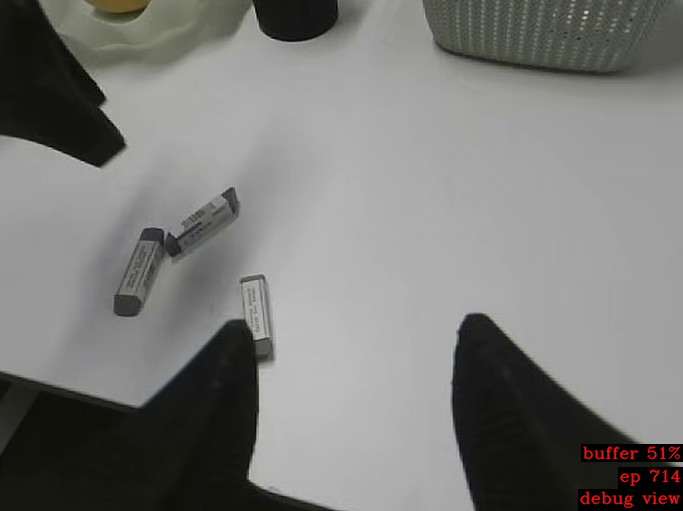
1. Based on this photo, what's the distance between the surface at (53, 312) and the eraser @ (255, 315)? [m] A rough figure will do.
Somewhere around 0.14m.
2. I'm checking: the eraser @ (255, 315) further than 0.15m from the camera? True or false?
True
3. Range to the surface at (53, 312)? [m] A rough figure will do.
Close to 0.41m.
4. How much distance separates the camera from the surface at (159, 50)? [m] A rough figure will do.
0.56m.
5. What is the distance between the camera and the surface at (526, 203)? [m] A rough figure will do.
0.42m from the camera.
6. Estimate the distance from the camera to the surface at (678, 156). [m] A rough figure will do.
The surface at (678, 156) sits about 0.43m away.
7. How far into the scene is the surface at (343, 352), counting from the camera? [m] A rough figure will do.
Its depth is about 0.37m.
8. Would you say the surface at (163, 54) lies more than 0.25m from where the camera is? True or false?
True
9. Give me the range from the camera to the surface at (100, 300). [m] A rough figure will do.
Looks like 0.41m.
